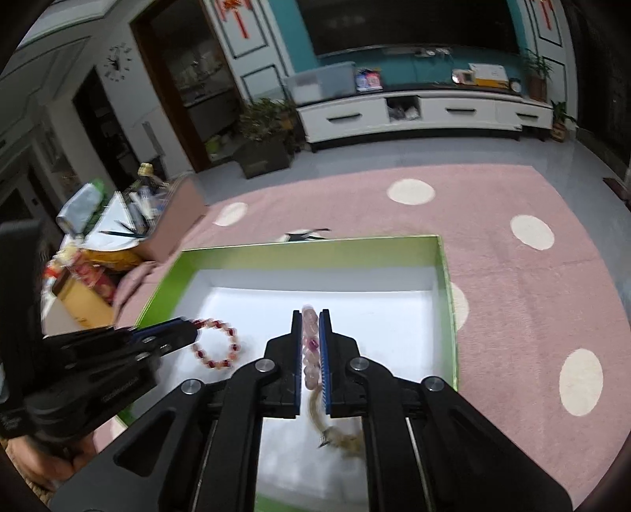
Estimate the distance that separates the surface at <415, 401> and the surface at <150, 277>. approx. 0.470 m
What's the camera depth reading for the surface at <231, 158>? approx. 2.345 m
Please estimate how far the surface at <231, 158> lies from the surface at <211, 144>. approx. 0.745 m
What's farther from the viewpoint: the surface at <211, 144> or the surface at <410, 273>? the surface at <211, 144>
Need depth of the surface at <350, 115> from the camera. approx. 1.432 m
